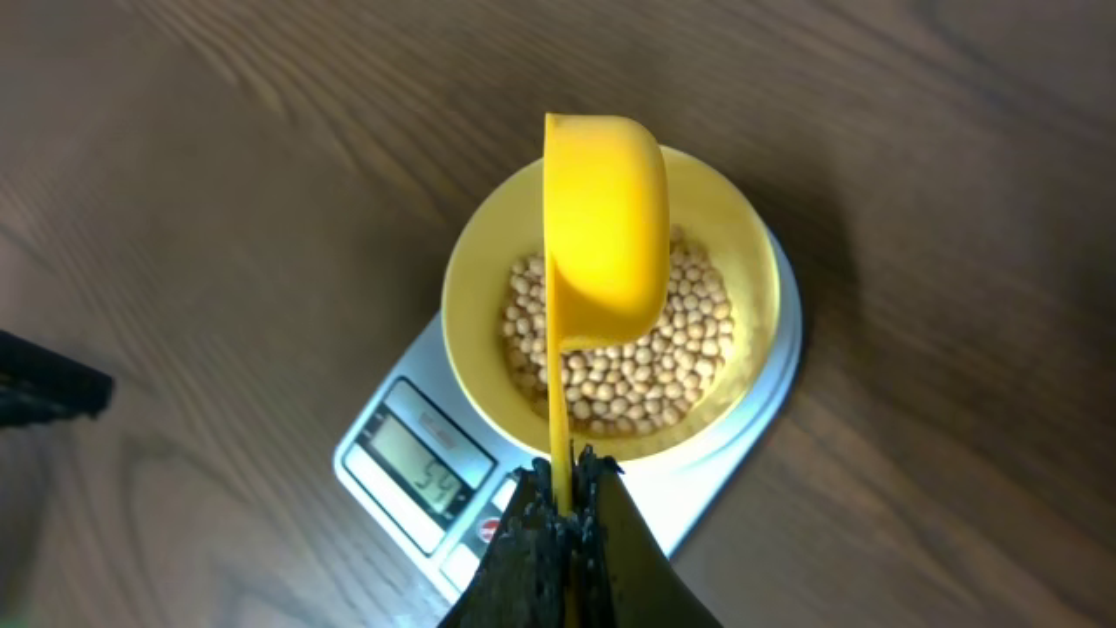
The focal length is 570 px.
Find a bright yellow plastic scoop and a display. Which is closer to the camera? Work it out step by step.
Bright yellow plastic scoop: pixel (605, 211), depth: about 11.8 cm
Display: pixel (396, 445), depth: about 27.3 cm
Comparison: 11.8 < 27.3
Closer to the camera: bright yellow plastic scoop
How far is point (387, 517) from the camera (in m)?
0.266
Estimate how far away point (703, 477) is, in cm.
22.9
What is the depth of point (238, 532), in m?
0.301
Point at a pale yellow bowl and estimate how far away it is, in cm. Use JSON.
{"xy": [710, 208], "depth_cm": 20.5}
